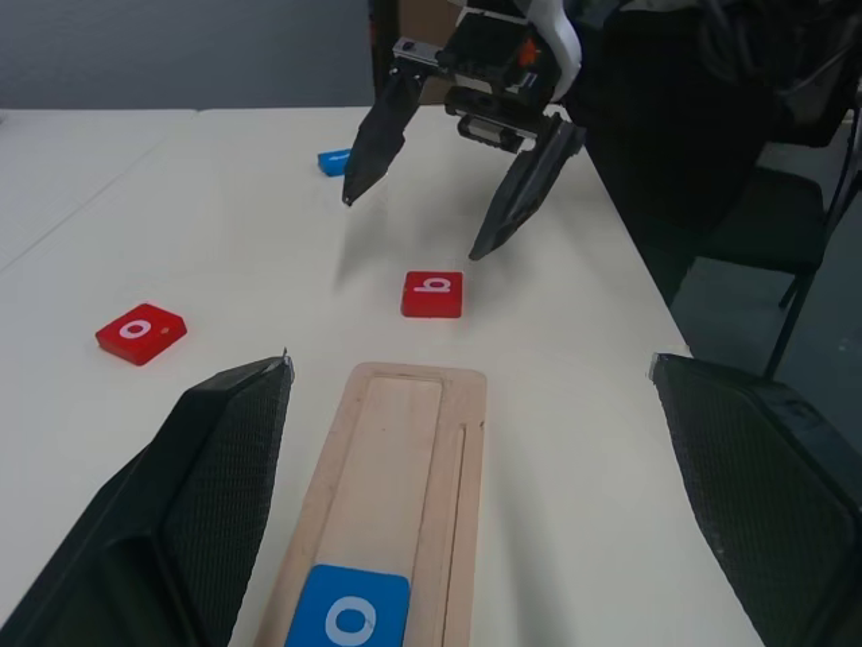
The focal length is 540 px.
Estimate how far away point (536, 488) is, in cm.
19.1
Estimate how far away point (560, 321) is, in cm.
26.9
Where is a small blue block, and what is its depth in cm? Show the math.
Location: (352, 607)
Opposite edges: (298, 605), (408, 605)
Apparent span = 408 - 298 = 110 px
Real span ≈ 3.1 cm
Distance from the camera = focal length · real span / apparent span = 540 · 3.1 / 110 = 15.2 cm
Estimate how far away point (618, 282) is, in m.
0.297
